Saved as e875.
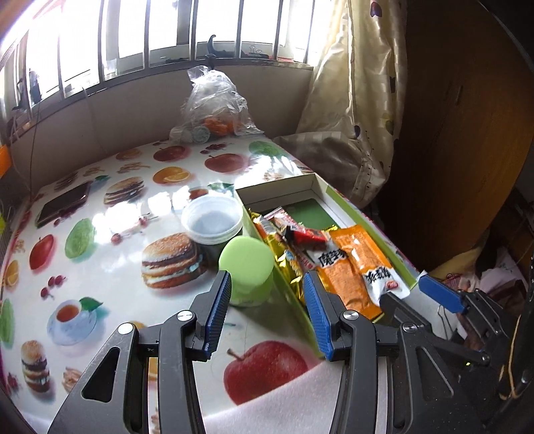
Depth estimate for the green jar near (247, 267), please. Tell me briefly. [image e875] Somewhere near 17.4 centimetres.
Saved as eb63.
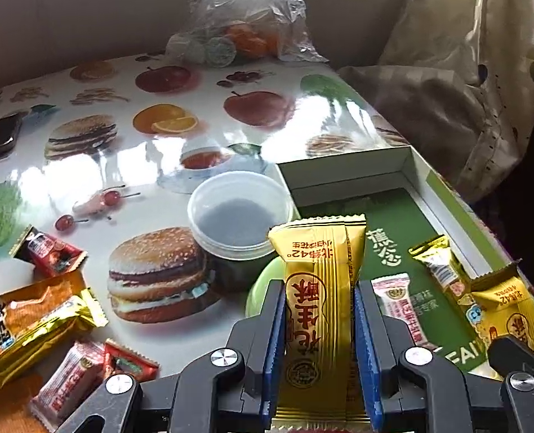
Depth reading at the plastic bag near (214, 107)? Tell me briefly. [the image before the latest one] Depth: 42.1 centimetres.
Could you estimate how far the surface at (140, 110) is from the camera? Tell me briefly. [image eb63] The depth is 39.6 centimetres.
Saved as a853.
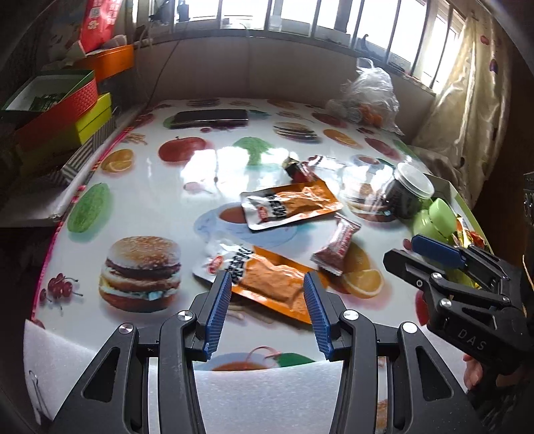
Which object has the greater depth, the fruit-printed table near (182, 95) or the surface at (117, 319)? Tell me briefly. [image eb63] The fruit-printed table near (182, 95), I'd say.
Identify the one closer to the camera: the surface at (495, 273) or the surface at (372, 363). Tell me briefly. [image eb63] It's the surface at (372, 363).
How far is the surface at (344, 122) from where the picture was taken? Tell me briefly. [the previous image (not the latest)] I'd say 40.6 centimetres.
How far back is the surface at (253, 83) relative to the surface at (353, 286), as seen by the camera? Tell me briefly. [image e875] About 35.4 centimetres further away.
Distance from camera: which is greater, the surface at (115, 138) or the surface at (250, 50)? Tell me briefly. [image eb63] That would be the surface at (250, 50).
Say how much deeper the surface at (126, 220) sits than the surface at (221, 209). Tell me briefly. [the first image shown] The surface at (126, 220) is 5.2 centimetres farther back.
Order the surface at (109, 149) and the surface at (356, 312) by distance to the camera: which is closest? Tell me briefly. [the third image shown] The surface at (356, 312).
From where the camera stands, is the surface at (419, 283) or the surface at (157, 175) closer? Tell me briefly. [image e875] Pretty sure it's the surface at (419, 283).
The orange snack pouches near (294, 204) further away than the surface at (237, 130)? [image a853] no
